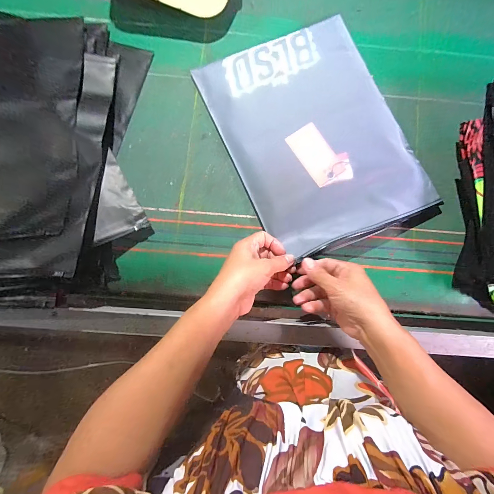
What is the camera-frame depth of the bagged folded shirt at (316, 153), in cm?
40.3
